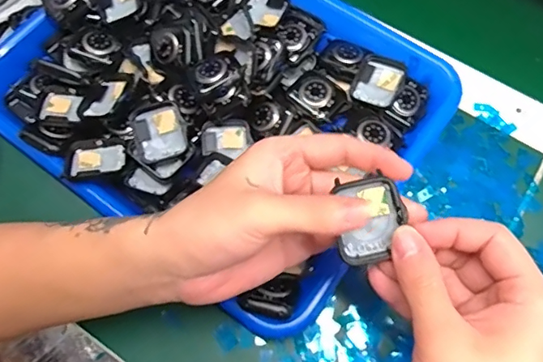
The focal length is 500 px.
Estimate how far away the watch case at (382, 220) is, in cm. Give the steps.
Opposite edges: (368, 174), (368, 266)
True size ≈ 4.9 cm
Size in the image = 266 - 174 = 92 px
Distance = focal length · true size / size in the image = 500 · 4.9 / 92 = 26.6 cm
